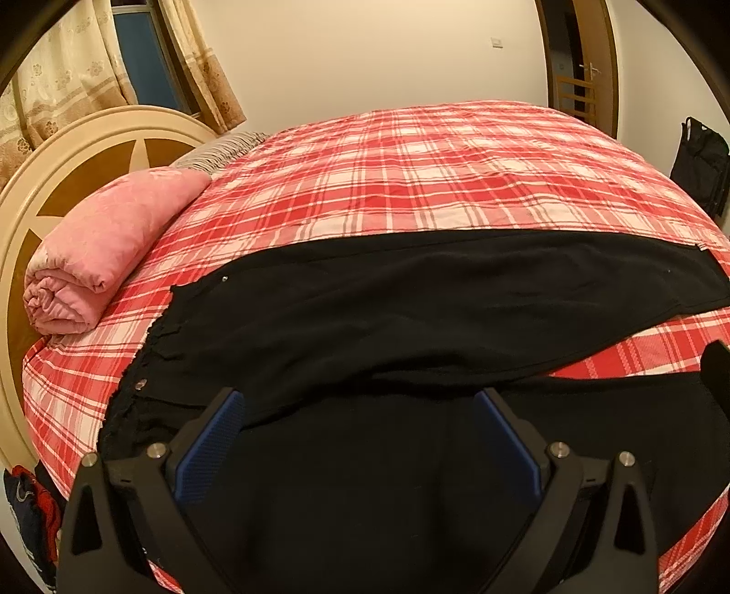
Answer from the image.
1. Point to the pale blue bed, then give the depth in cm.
I don't see the pale blue bed anywhere in the frame.
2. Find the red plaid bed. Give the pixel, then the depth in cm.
column 411, row 183, 42.3 cm
